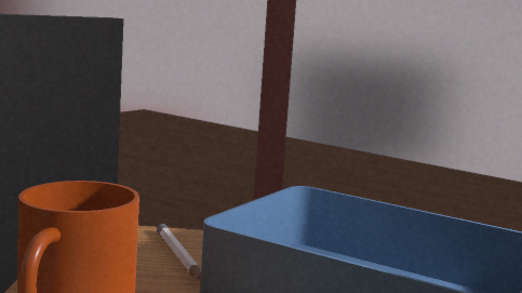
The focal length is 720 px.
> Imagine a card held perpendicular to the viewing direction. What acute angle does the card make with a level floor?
about 78°
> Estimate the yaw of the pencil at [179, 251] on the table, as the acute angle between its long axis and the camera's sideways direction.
about 68°
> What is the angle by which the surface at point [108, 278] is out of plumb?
about 0°
